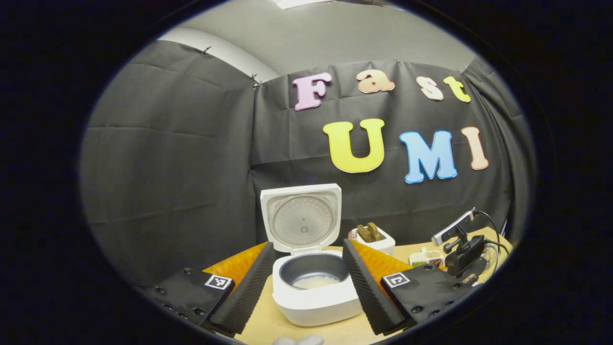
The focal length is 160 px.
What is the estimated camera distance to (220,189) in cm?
82.3

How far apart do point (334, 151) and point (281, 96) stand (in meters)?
0.686

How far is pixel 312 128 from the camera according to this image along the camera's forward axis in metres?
0.937

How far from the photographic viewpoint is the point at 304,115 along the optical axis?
0.965 meters

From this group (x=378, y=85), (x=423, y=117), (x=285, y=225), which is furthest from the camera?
(x=378, y=85)

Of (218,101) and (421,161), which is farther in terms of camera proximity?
(218,101)

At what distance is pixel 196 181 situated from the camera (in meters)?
0.675

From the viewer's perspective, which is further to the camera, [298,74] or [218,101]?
[298,74]

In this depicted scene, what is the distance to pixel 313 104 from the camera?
955 mm

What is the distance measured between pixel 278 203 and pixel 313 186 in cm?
12.8

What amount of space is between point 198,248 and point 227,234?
0.230 metres

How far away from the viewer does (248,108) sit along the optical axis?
1.092 metres

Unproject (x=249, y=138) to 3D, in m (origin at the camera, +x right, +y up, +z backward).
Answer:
(-0.436, 0.313, -1.083)

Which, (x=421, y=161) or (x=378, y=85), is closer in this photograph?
(x=421, y=161)

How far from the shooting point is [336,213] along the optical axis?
501 mm

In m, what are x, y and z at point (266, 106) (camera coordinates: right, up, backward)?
(-0.317, 0.623, -1.092)

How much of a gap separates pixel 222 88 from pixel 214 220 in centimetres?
102.7

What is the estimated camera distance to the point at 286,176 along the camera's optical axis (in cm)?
98.3

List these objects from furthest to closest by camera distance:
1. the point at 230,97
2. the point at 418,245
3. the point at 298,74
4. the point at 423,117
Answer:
1. the point at 298,74
2. the point at 230,97
3. the point at 423,117
4. the point at 418,245

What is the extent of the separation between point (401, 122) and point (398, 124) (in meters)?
0.024

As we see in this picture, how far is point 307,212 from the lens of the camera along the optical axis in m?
0.488

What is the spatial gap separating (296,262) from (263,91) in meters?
1.406

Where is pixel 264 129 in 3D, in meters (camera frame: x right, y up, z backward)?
(-0.311, 0.378, -1.066)
